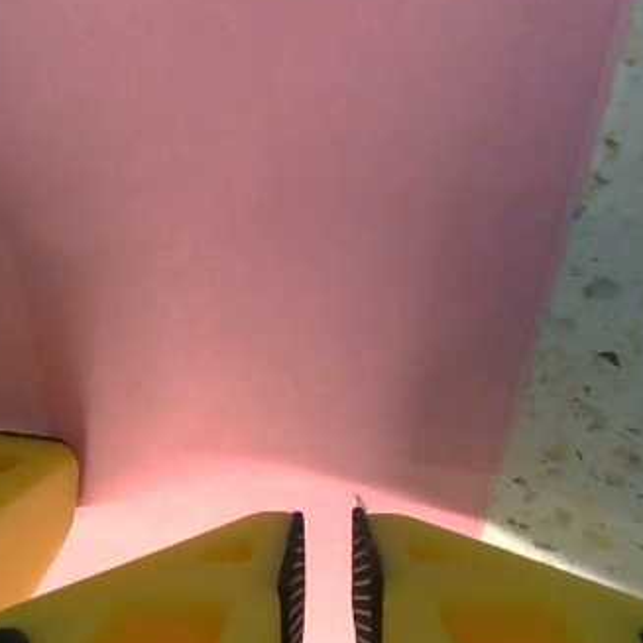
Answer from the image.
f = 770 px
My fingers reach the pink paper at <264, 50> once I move 0 in left, 2 in up and 1 in forward.
